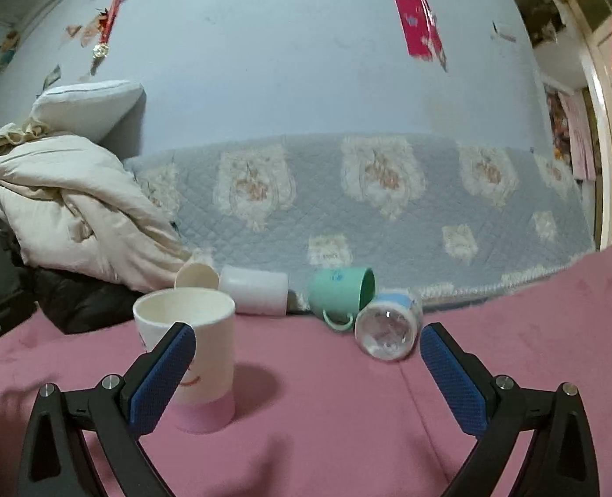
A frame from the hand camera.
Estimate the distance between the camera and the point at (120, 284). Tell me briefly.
Somewhere near 0.372 m.

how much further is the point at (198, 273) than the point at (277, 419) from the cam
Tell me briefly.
About 0.221 m further away.

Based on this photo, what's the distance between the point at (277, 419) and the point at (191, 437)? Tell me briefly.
Approximately 0.078 m.

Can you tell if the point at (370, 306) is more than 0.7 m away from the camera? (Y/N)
N

